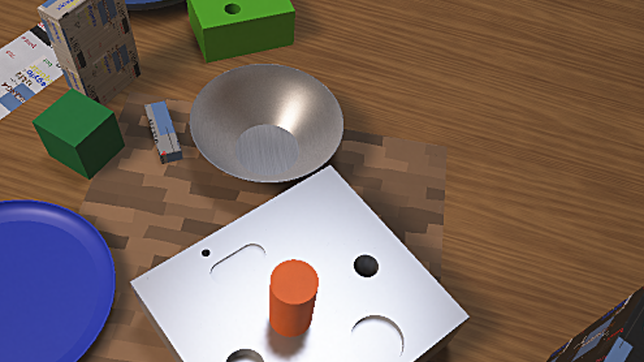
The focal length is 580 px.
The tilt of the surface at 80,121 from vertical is 90°.
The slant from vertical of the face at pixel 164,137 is 90°.
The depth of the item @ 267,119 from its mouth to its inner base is 0.047 m.
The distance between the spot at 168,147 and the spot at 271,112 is 0.114 m.
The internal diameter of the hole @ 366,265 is 0.021 m.
